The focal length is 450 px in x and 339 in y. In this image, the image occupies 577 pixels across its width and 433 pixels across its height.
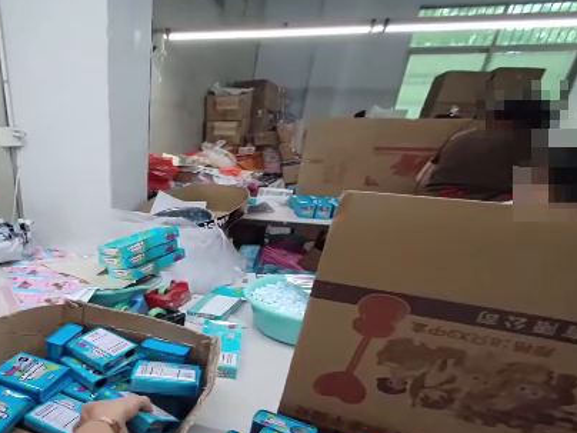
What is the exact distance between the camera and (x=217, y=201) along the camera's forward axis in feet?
6.893

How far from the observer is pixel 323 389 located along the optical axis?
595 mm

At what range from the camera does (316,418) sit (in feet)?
2.001

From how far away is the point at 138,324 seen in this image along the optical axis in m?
0.744

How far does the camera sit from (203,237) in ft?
4.476

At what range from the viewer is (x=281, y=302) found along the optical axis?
41.04 inches

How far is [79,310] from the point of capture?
2.475 ft

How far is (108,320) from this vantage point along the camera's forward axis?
2.447 ft

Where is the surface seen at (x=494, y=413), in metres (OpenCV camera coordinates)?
(0.235, 0.308, 0.566)

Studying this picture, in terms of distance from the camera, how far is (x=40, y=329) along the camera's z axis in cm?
71.6
